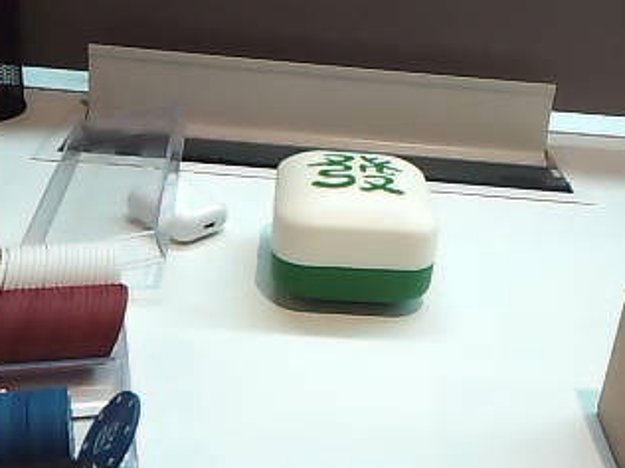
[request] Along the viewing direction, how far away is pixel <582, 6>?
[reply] Around 71.2 cm.
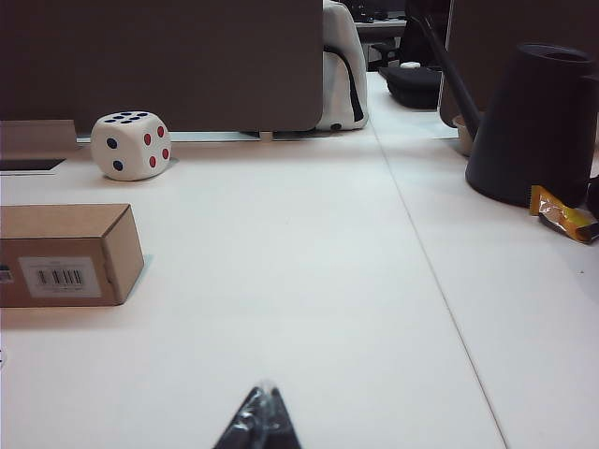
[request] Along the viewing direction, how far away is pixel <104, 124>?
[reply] Around 58.4 cm.
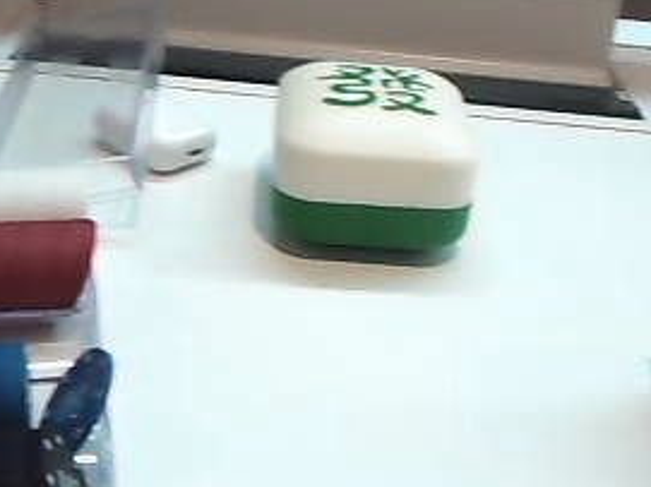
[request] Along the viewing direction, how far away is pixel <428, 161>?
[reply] Around 44.4 cm.
